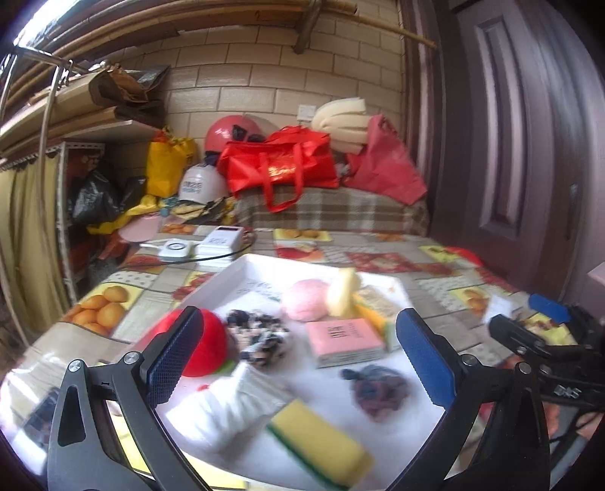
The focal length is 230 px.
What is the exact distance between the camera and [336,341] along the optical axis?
0.677 ft

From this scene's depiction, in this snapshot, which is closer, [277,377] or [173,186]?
[277,377]

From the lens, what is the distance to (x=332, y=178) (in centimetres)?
80.9

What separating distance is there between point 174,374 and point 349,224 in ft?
2.588

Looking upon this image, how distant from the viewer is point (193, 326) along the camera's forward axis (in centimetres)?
9.5

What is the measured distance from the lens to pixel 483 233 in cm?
72.5

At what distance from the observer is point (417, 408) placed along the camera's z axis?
0.500 ft

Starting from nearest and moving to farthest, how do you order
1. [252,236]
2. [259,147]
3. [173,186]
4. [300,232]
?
[252,236]
[300,232]
[259,147]
[173,186]

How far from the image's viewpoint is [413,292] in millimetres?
377

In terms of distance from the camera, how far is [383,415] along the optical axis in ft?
0.436

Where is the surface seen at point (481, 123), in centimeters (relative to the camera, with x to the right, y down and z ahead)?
(78.2, -53.2, 66.1)

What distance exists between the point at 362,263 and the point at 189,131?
0.994 m

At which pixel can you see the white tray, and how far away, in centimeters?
(265, 264), 35.1 centimeters

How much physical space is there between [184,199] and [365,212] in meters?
0.677

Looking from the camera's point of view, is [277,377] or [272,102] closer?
[277,377]

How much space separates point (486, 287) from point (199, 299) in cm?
55.9

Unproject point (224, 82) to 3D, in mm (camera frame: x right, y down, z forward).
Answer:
(-365, -800, 878)

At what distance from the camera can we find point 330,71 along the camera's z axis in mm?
929
